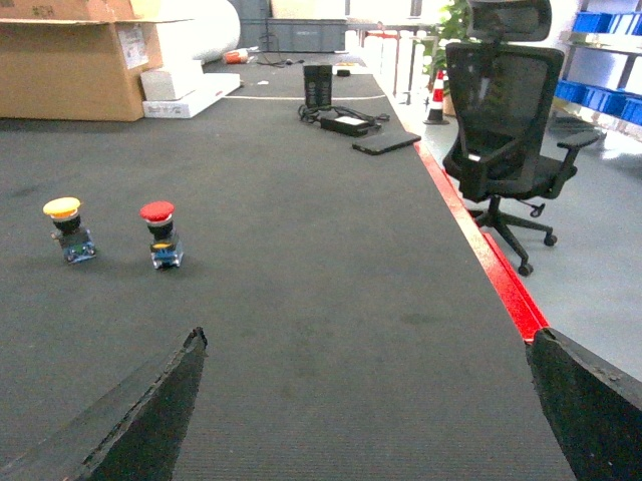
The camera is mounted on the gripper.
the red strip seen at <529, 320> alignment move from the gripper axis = Right 0.207 m and down 0.218 m
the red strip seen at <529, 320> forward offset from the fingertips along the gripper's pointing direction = 0.270 m
